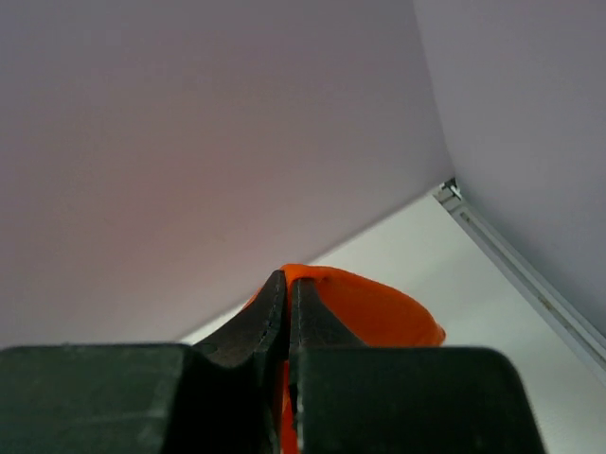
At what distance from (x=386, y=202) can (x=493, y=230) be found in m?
0.19

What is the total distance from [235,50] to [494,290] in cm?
50.4

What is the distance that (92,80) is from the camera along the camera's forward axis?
423mm

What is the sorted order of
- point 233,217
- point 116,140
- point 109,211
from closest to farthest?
point 116,140 < point 109,211 < point 233,217

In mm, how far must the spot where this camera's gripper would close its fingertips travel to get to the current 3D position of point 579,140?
346

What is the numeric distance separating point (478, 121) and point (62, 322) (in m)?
0.75

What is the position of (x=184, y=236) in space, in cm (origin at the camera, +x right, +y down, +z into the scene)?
(-19.9, 1.2, 61.8)

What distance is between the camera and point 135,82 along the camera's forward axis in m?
0.44

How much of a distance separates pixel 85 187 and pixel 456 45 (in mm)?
511

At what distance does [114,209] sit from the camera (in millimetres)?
541

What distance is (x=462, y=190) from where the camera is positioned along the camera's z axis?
0.71 m

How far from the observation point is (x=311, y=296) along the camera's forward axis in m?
0.11

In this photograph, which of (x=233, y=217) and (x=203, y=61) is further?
(x=233, y=217)

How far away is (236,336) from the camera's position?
83mm

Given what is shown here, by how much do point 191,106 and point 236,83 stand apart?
64 millimetres

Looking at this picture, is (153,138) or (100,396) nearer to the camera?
(100,396)

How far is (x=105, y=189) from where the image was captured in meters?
0.52

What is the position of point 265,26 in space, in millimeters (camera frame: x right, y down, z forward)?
(-47, -243, 443)

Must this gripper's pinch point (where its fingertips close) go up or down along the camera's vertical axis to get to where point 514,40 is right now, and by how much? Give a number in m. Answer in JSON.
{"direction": "up", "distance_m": 0.199}

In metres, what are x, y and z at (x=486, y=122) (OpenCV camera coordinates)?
(0.238, -0.141, 0.487)

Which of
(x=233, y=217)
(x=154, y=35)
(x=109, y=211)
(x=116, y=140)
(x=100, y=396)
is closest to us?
(x=100, y=396)

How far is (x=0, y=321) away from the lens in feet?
2.00

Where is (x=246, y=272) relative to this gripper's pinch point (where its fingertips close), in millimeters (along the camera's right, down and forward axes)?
(-108, 65, 580)

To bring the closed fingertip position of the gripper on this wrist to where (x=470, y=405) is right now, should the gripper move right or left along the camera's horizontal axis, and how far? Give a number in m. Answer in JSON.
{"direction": "right", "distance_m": 0.019}

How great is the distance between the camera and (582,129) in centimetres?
33.7

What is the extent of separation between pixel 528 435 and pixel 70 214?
1.984 ft

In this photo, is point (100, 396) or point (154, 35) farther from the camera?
point (154, 35)
